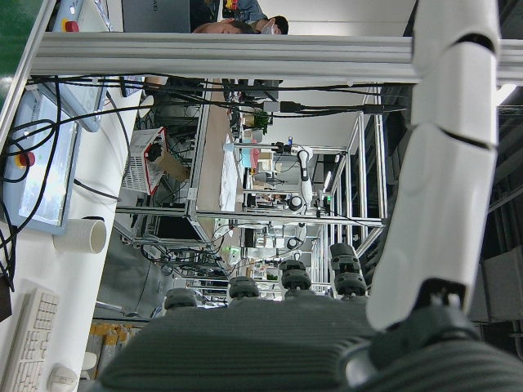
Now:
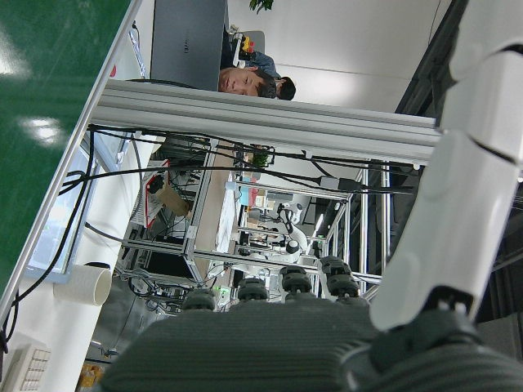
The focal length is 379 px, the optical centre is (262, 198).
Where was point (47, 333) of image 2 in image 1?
[54, 281]
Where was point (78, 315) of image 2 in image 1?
[81, 264]
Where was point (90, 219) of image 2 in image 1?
[79, 177]
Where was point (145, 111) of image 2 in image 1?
[97, 57]
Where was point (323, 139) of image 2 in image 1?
[260, 65]
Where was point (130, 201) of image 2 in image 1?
[120, 162]
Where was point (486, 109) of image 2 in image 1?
moved
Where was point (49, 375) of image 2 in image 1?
[61, 318]
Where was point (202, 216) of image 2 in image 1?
[201, 177]
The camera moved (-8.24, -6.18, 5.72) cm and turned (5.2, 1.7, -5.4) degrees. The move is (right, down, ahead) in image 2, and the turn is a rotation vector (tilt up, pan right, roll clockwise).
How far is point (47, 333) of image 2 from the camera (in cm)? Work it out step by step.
Match in image 1: (54, 281)
Lens distortion: small
With the camera's turn undone = (54, 281) rotated by (-5.2, -1.7, 5.4) degrees = (25, 298)
Shift in y = 298 − 333 = -35 px
Pixels from centre = 298 − 198 = 100 px
Depth = (focal length × move down − pixels from centre × move ahead) ÷ shift = (379 × (-6.18) − 100 × 5.72) ÷ (-35) = (-2342.22 − 572) ÷ (-35) = -2914.22 ÷ (-35) = 83.3 cm
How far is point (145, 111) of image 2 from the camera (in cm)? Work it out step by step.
Match in image 1: (97, 57)
Lens distortion: small
With the camera's turn undone = (97, 57) rotated by (-5.2, -1.7, 5.4) degrees = (101, 78)
Shift in x = 101 − 145 = -44 px
Pixels from centre = 101 − 262 = -161 px
Depth = (focal length × move right − pixels from centre × move ahead) ÷ shift = (379 × (-8.24) − (-161) × 5.72) ÷ (-44) = (-3122.96 − (-920.92)) ÷ (-44) = -2202.04 ÷ (-44) = 50.0 cm
